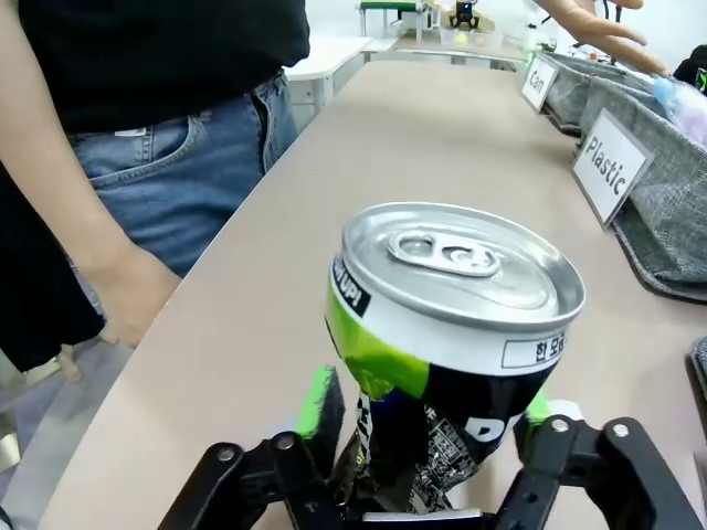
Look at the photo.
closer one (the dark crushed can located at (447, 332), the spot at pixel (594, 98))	dark crushed can located at (447, 332)
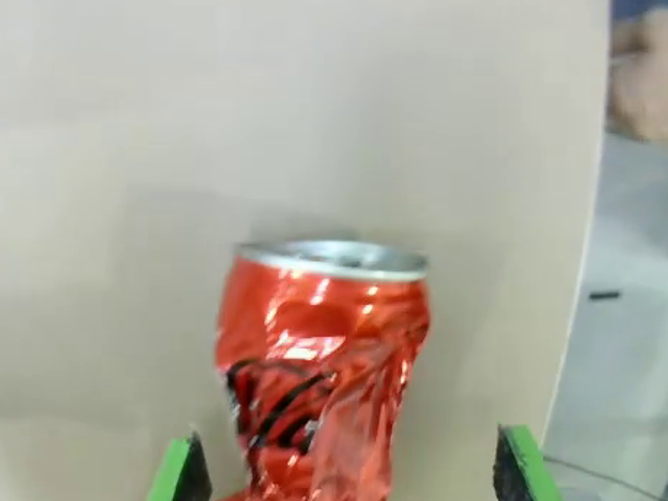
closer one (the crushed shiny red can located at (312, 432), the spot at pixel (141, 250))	crushed shiny red can located at (312, 432)
